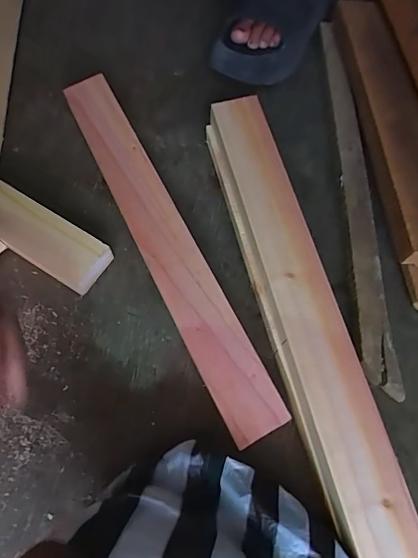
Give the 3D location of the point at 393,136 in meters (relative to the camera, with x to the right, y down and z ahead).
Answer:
(0.224, -0.173, 0.465)

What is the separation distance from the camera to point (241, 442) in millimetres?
350

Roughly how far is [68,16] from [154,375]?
1.878 ft

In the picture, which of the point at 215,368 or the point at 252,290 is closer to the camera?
the point at 215,368

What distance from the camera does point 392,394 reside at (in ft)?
1.225

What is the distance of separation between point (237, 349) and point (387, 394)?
0.156m

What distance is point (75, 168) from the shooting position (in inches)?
19.29

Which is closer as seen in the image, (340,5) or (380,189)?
(380,189)

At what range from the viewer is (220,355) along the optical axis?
0.378 metres

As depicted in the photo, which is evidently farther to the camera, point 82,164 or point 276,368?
point 82,164

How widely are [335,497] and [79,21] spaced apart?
27.92 inches

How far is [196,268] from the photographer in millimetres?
405

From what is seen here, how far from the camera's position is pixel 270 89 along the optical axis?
0.539 meters

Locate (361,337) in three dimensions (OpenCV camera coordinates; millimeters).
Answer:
(153, 59, 387)

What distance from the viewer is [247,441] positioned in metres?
0.350

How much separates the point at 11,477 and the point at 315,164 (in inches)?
19.27

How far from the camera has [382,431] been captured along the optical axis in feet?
1.041

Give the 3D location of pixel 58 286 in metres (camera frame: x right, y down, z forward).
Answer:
(-0.168, 0.009, 0.430)

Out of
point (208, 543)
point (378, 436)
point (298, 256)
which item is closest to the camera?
point (208, 543)

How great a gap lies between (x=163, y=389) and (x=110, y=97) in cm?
36.0

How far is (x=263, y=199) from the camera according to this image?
390mm

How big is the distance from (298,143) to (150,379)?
0.373 meters

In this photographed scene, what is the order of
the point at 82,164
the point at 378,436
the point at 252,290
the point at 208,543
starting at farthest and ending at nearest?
the point at 82,164 → the point at 252,290 → the point at 378,436 → the point at 208,543
